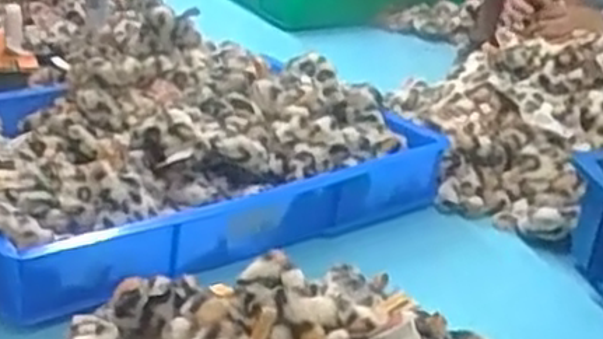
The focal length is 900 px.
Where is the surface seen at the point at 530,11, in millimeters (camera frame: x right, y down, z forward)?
(393, -275, 1656)

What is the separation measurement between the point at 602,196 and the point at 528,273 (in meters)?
0.108

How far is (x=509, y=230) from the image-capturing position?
106.9cm

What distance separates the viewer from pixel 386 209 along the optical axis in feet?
3.517

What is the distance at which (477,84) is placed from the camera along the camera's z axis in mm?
1278

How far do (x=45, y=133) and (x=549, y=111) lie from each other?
614 millimetres

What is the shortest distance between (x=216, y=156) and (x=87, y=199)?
0.528 ft

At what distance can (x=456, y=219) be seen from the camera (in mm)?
1092

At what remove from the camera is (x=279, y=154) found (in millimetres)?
1012

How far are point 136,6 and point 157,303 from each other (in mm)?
988

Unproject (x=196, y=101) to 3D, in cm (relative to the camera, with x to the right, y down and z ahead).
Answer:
(-13.0, -8.4, 110.7)

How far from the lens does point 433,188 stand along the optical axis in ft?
3.662

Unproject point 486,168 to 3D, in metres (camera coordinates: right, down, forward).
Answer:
(0.218, -0.001, 1.133)

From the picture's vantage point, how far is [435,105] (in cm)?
128.4

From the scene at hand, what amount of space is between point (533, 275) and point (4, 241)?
1.793 feet

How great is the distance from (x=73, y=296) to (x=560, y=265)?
0.516 meters

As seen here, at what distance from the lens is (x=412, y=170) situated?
1098 millimetres

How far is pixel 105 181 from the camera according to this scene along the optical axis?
87.9 cm
